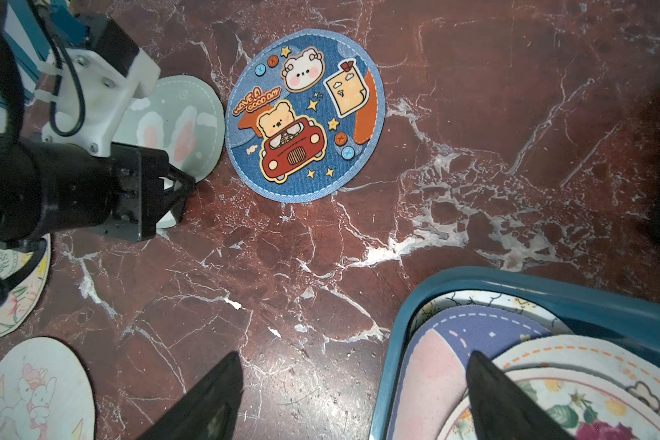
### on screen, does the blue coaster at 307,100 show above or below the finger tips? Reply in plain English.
In the photo, the blue coaster at 307,100 is above the finger tips.

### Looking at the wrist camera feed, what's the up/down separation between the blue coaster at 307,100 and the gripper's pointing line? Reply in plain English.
The vertical component of the blue coaster at 307,100's offset from the gripper axis, in the wrist image, is 7.4 centimeters up.

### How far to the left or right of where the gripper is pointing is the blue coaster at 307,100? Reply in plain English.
Seen from the wrist camera, the blue coaster at 307,100 is offset from the fingertips by 5.0 centimeters left.

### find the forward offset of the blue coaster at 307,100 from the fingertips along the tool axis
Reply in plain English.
The fingertips would draw even with the blue coaster at 307,100 after a forward move of 23.5 centimeters.

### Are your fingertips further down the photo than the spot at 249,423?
No.

